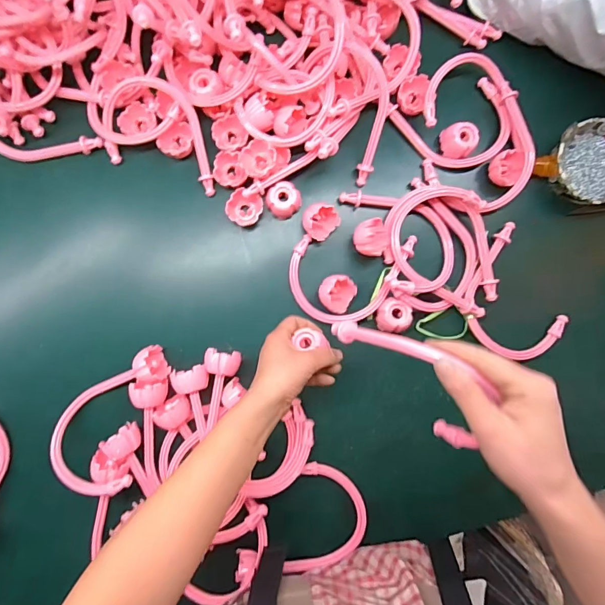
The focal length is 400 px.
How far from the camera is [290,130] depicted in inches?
22.08

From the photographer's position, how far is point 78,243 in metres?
0.56

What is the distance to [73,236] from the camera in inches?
21.80

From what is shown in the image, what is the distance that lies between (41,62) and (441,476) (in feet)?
2.59

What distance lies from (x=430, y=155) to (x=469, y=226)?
0.12m

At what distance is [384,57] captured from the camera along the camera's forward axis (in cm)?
56.7

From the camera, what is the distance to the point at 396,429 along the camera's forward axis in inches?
23.07

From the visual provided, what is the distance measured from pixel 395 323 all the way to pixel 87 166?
19.15 inches

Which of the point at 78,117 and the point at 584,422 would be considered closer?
the point at 78,117

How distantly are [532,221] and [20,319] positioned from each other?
0.76 m

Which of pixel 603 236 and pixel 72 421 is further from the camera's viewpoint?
pixel 603 236

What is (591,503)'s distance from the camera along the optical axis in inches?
11.73

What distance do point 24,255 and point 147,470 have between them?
344mm

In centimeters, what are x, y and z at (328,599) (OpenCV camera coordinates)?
(2.5, 30.1, 42.7)

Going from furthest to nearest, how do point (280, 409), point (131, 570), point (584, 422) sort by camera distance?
point (584, 422)
point (280, 409)
point (131, 570)

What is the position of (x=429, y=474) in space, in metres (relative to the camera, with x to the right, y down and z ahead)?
(0.174, 0.237, 0.585)

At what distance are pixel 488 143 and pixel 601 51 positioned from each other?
0.529 ft

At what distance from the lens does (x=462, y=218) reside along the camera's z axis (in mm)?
579

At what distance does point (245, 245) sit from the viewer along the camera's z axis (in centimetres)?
57.6

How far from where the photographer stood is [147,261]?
575 mm

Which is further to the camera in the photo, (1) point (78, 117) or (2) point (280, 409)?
(1) point (78, 117)

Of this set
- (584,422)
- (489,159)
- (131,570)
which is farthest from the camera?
(584,422)

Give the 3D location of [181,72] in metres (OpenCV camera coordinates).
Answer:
(-0.175, -0.331, 0.555)
